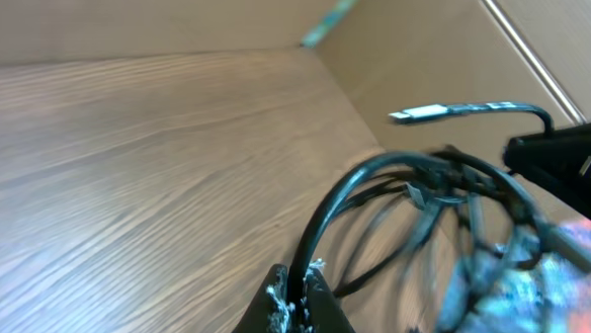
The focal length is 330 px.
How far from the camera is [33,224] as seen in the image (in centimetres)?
38.4

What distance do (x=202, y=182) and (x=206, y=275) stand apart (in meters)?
0.154

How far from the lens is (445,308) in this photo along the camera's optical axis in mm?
814

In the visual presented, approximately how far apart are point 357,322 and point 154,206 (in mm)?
419

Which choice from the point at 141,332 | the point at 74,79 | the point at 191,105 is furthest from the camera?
the point at 191,105

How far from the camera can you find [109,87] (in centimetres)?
53.3

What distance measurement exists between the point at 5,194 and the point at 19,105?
0.130m

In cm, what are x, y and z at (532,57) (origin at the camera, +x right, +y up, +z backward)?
(53.8, 24.8, -72.9)

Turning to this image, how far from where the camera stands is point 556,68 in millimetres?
703

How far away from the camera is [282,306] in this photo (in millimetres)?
69

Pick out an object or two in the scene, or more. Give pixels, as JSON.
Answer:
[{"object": "silver-tipped plug", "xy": [420, 112]}]

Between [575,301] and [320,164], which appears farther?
[575,301]

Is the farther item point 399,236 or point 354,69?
point 354,69

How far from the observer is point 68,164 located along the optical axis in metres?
0.438

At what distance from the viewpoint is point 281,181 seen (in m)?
0.673

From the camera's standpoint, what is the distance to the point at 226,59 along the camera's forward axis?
0.757 metres

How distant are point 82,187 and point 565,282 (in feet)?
3.793

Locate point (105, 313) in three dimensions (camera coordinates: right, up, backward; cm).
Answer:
(-22.2, -17.1, -38.4)
